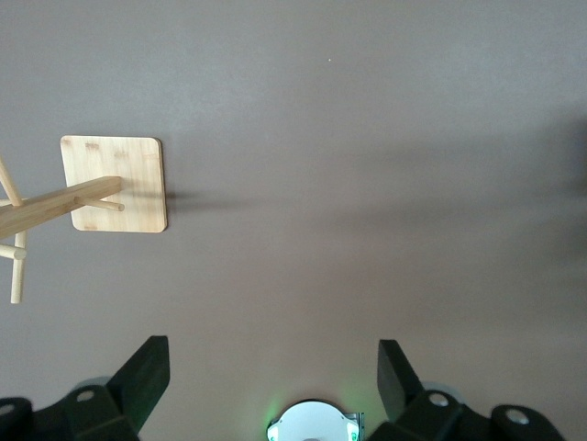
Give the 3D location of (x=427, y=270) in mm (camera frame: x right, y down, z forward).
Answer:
(238, 83, 641)

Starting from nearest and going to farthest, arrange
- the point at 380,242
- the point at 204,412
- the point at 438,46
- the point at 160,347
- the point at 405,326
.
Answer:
the point at 160,347
the point at 438,46
the point at 380,242
the point at 405,326
the point at 204,412

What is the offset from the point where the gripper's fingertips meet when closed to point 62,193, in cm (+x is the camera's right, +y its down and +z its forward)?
(-28.9, -10.2, 28.8)

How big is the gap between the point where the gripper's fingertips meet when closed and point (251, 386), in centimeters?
61.9

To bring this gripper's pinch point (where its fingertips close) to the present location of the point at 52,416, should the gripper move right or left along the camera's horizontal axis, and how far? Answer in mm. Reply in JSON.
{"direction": "left", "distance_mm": 61}

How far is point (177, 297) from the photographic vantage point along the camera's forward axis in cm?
66.1

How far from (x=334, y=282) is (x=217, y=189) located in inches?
10.42

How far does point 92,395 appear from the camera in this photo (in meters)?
0.108

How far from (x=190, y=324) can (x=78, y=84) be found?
0.452 meters

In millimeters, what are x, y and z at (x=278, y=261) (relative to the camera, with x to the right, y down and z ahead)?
(-32, 66, 638)

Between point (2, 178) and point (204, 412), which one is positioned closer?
point (2, 178)

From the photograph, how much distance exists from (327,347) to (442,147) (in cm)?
42.0

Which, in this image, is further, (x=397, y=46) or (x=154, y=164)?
(x=154, y=164)

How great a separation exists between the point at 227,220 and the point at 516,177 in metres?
0.496

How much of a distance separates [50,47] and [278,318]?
22.80 inches

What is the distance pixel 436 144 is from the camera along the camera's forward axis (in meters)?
0.578

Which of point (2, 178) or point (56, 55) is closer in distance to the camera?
point (2, 178)

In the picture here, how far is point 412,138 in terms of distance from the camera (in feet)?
1.887

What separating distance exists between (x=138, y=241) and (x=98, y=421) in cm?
58.1

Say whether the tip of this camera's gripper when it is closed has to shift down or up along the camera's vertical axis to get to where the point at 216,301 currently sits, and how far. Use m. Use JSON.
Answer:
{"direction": "down", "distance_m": 0.082}

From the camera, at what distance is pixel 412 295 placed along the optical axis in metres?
0.655

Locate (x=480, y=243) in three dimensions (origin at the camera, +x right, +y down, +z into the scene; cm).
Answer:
(32.5, 3.3, 62.5)

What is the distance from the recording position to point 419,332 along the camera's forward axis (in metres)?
0.678

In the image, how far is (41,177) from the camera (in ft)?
1.964

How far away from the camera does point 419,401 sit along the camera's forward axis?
0.109m

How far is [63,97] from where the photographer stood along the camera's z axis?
562mm

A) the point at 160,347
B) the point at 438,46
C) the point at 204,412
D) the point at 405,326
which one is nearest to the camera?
the point at 160,347
